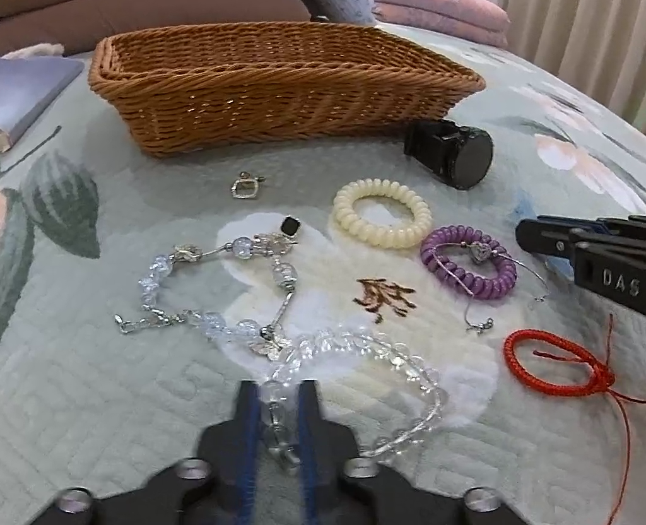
In this photo, of pixel (x=556, y=175) and pixel (x=552, y=438), the more distant one is pixel (x=556, y=175).
Between pixel (x=552, y=438) and pixel (x=364, y=254), the distance is 11.9 centimeters.
Comparing pixel (x=447, y=38) and pixel (x=364, y=254), the smaller distance from the camera belongs to pixel (x=364, y=254).
The z-distance from the camera to pixel (x=318, y=425) is 9.7 centimeters.
In this photo, of pixel (x=18, y=71) and pixel (x=403, y=281), the one closer to the camera is pixel (x=403, y=281).
The Euclidean distance from pixel (x=403, y=281) to pixel (x=318, y=425) measures 9.4 centimeters.
